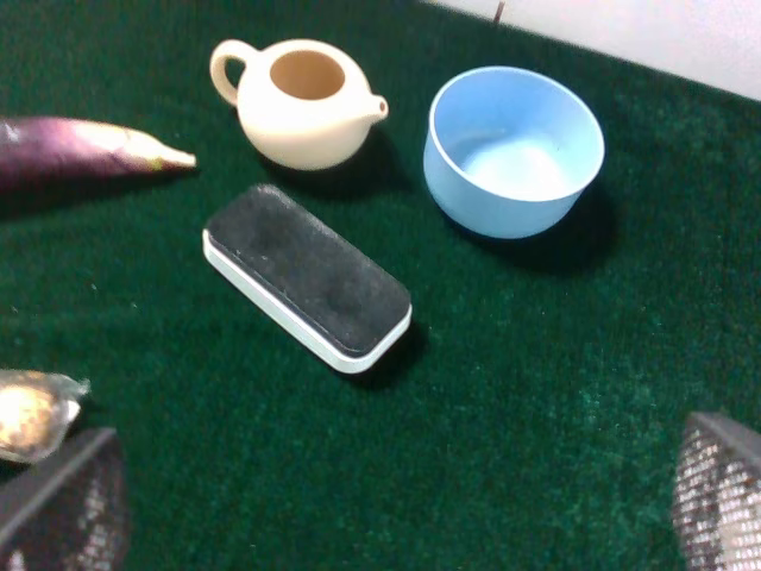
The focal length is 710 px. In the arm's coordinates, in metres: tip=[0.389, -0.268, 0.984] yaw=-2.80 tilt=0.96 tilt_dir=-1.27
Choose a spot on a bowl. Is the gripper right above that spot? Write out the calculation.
Bowl: pixel (514, 151)
Going straight down, the gripper lands: below the picture
Gap right in the picture: about 0.110 m
Gap up in the picture: about 0.323 m
Picture right, in the arm's axes = (cos(yaw), sin(yaw)) = (cos(-2.80), sin(-2.80)) = (-0.942, -0.335)
Picture up, in the arm's axes = (-sin(yaw), cos(yaw)) = (0.335, -0.942)
Move = gap right * picture right + gap up * picture up = 0.110 * (-0.942, -0.335) + 0.323 * (0.335, -0.942) = (0.005, -0.341) m
New position = tip + move = (0.389, -0.268) + (0.005, -0.341) = (0.394, -0.609) m
Length of the move = sqrt(0.005^2 + (-0.341)^2) = 0.341 m
Lined up (within 0.02 m)? 0.341 >= 0.02, so no
